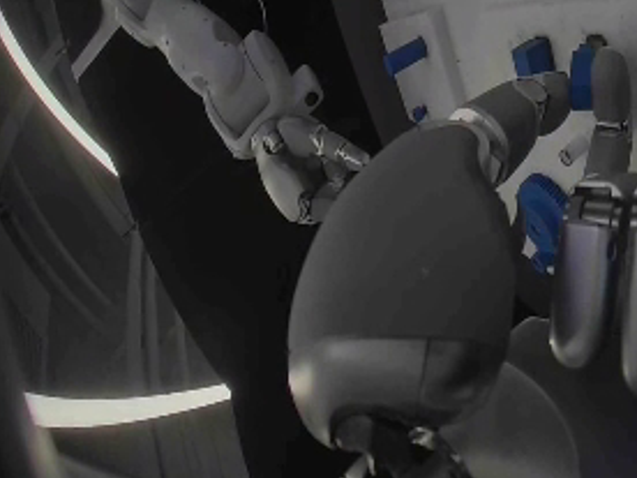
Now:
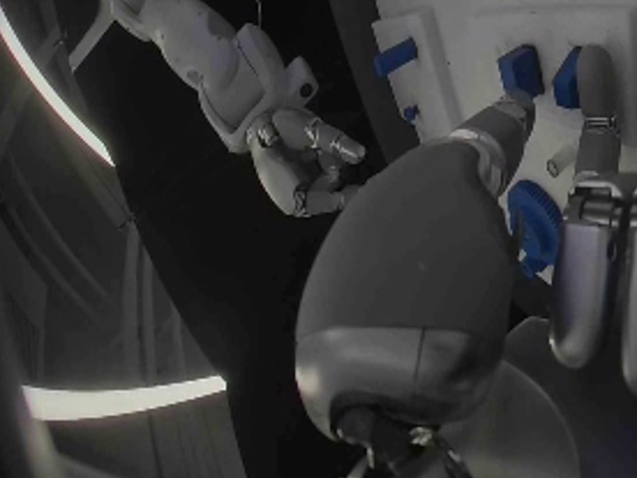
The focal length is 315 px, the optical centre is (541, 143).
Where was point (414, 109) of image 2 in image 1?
[422, 109]
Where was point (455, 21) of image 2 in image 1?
[466, 19]
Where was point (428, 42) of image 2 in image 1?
[437, 40]
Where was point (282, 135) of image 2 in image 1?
[287, 142]
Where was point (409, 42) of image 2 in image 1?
[418, 41]
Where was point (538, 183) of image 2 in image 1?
[550, 176]
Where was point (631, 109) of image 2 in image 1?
out of view
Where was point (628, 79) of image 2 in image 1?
out of view
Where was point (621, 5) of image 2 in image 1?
out of view
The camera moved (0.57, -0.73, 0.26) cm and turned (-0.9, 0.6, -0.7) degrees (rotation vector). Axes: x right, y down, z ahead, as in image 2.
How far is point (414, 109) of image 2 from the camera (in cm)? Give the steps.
Match in image 1: (422, 109)
Lens distortion: too large to triangulate
Depth by eye ≈ 32.1 cm
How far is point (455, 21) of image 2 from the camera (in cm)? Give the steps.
Match in image 1: (466, 19)
Lens distortion: too large to triangulate
Depth by eye ≈ 22.3 cm
